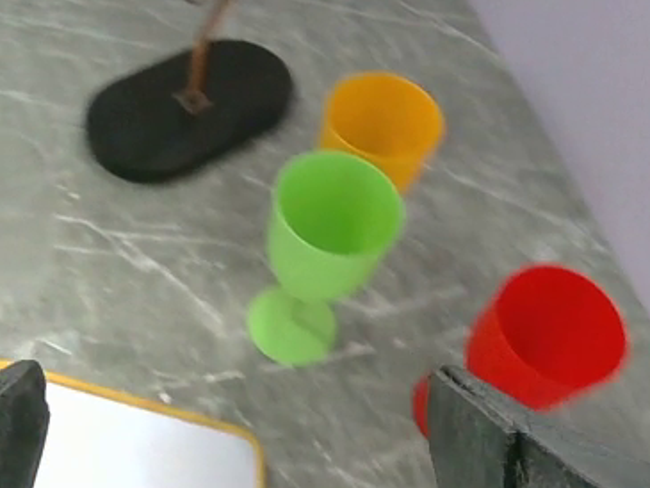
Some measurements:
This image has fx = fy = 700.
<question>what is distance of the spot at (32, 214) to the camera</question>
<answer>Approx. 58.4 centimetres</answer>
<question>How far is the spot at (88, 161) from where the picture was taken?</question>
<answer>Approx. 62.8 centimetres</answer>
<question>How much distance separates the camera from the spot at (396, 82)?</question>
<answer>Approx. 52.6 centimetres</answer>
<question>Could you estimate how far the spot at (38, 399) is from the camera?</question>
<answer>Approx. 13.8 centimetres</answer>
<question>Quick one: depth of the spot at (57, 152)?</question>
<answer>Approx. 62.5 centimetres</answer>
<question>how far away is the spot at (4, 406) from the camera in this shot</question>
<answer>Approx. 11.6 centimetres</answer>
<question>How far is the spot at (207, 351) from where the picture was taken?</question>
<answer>Approx. 54.9 centimetres</answer>
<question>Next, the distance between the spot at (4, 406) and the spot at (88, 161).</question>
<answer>Approx. 54.6 centimetres</answer>
